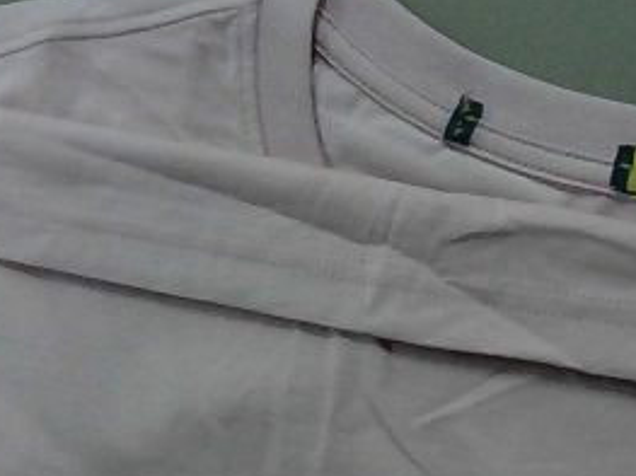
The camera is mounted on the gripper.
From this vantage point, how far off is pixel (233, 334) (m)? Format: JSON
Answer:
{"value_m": 0.304}
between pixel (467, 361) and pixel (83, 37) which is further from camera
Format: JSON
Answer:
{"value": "pixel (83, 37)"}
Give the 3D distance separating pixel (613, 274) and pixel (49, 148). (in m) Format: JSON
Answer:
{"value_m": 0.163}
